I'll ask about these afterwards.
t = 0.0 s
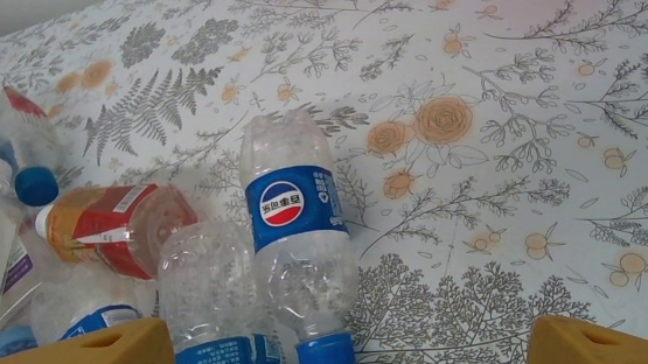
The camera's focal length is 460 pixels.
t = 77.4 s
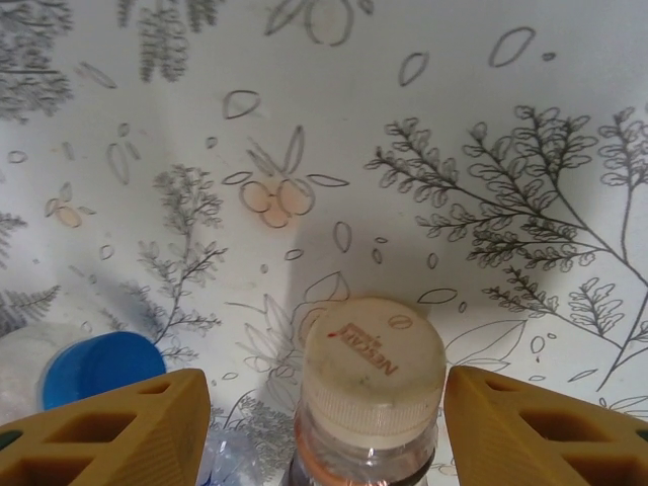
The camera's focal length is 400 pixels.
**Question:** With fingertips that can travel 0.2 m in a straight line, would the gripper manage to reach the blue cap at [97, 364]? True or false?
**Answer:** true

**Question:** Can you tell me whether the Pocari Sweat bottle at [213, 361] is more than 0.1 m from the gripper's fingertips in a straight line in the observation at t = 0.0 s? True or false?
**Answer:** true

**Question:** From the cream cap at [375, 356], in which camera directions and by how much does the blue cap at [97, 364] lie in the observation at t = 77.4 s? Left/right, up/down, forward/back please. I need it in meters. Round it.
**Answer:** 0.08 m to the left / 0.01 m down / 0.03 m forward

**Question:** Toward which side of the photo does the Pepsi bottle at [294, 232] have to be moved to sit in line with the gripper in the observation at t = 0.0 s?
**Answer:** right

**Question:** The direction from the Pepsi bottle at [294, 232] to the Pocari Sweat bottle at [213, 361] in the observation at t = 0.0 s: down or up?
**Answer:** down

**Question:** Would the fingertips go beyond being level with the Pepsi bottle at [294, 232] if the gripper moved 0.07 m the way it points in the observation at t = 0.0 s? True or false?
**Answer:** false

